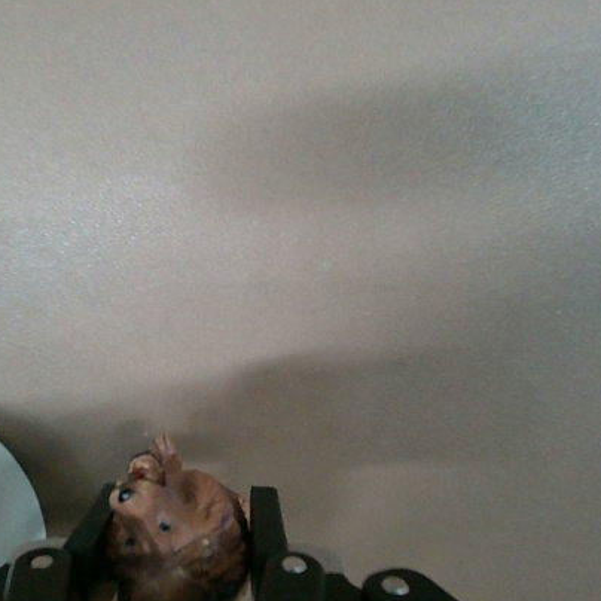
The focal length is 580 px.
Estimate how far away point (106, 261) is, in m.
0.196
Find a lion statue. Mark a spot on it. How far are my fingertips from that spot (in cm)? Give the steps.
Where the fingertips would meet: at (187, 542), depth ≈ 16.4 cm
Lion statue: at (177, 543), depth ≈ 11.8 cm
Forward = object depth - fingertip depth = 11.8 - 16.4 = -4.6 cm
Right of the fingertips ≈ 0.1 cm
Down from the fingertips ≈ -1.7 cm
Straight-line distance = √(forward² + right² + down²) = √((-4.6)² + 0.1² + (-1.7)²) = 4.9 cm
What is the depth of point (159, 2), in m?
0.178
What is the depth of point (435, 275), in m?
0.188
